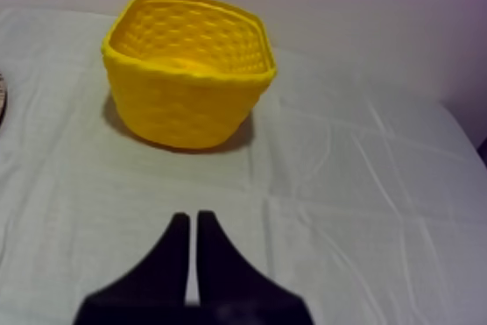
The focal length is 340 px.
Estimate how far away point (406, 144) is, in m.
0.51
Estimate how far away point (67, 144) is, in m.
0.35
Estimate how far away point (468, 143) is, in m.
0.59
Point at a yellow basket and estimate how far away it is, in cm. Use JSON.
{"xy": [187, 55], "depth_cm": 50.2}
